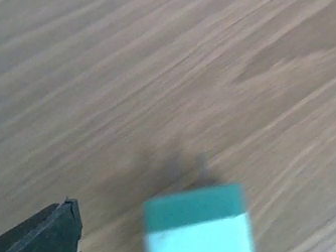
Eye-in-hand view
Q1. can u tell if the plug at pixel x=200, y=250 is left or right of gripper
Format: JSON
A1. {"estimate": "left"}

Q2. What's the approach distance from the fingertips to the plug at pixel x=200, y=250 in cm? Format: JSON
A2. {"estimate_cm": 4.0}

